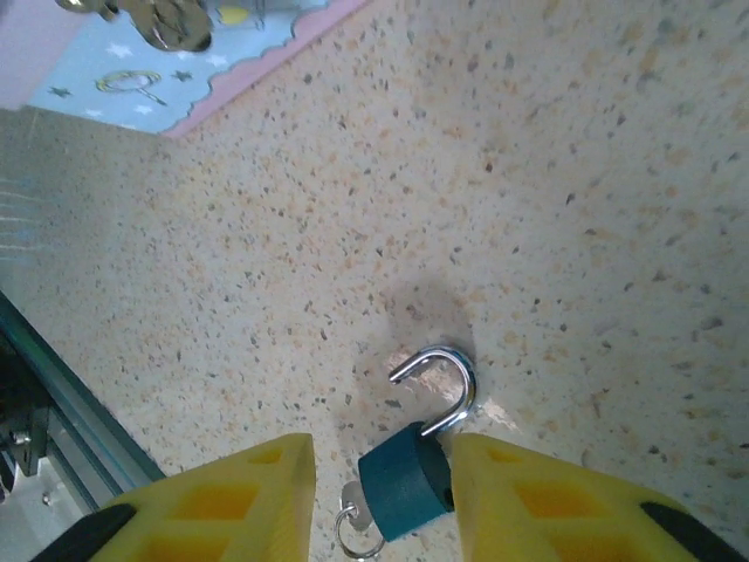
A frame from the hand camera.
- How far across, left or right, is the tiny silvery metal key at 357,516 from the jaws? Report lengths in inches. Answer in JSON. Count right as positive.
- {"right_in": -0.3}
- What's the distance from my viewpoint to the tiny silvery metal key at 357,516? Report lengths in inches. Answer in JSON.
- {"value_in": 5.7}
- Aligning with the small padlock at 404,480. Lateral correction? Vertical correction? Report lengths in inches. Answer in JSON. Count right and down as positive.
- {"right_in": 0.2, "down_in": 1.1}
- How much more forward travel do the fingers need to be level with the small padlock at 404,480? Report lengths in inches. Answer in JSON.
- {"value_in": 0.7}
